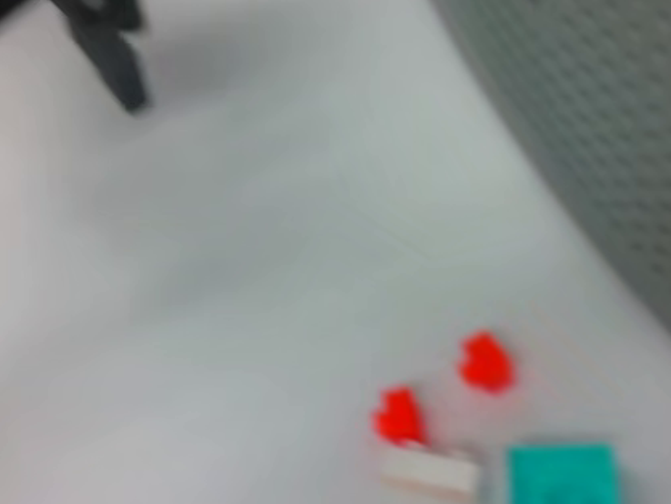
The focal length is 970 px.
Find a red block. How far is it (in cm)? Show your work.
Pixel: (487, 369)
Opposite edges: (487, 333), (487, 390)
Span in pixels = 390 - 333 = 57 px
Physical span ≈ 1.9 cm
Distance from the camera = focal length · physical span / span in pixels = 970 · 1.9 / 57 = 32.3 cm
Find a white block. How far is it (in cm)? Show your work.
Pixel: (448, 475)
Opposite edges: (383, 461), (479, 481)
Span in pixels = √((479 - 383)² + (481 - 461)²) = 98 px
Physical span ≈ 3.3 cm
Distance from the camera = focal length · physical span / span in pixels = 970 · 3.3 / 98 = 32.7 cm
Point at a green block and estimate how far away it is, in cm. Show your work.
Pixel: (565, 498)
Opposite edges: (510, 502), (621, 499)
Span in pixels = √((621 - 510)² + (502 - 499)²) = 111 px
Physical span ≈ 3.2 cm
Distance from the camera = focal length · physical span / span in pixels = 970 · 3.2 / 111 = 28.0 cm
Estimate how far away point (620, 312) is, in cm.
34.2
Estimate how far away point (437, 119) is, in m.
0.416
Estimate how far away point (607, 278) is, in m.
0.351
